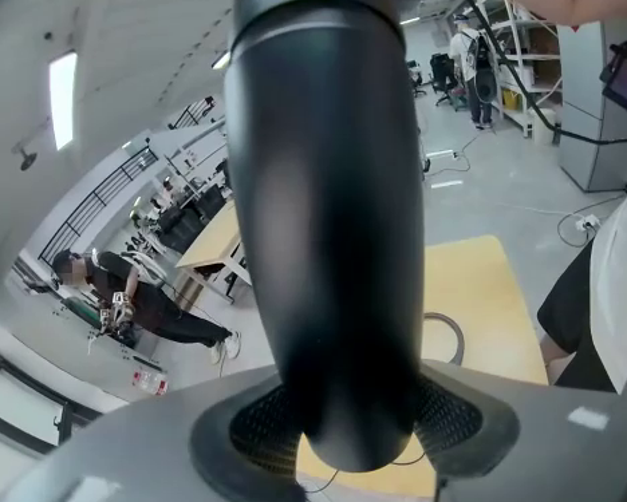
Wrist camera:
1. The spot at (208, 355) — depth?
1.99 m
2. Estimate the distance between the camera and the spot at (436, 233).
1.51 m
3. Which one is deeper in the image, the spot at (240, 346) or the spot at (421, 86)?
the spot at (421, 86)
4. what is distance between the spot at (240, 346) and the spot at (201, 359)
0.66 m
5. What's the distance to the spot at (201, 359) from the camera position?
2.01 m
